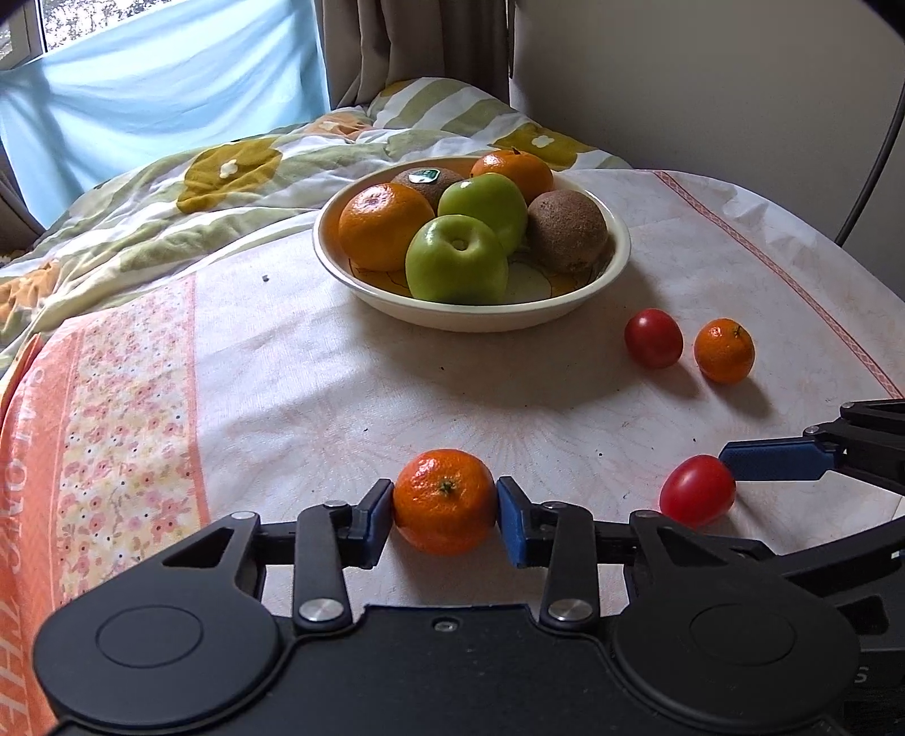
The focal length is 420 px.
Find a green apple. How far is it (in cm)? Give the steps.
Pixel: (457, 261)
Opposite edges: (405, 259), (506, 259)
Size in the image = 506 - 405 = 101 px
True size ≈ 5.0 cm
Depth = focal length * true size / size in the image = 420 * 5.0 / 101 = 20.8 cm
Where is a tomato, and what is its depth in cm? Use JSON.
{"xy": [699, 491], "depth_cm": 14.6}
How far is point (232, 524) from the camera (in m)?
0.089
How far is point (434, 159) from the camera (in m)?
0.304
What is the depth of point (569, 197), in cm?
23.7
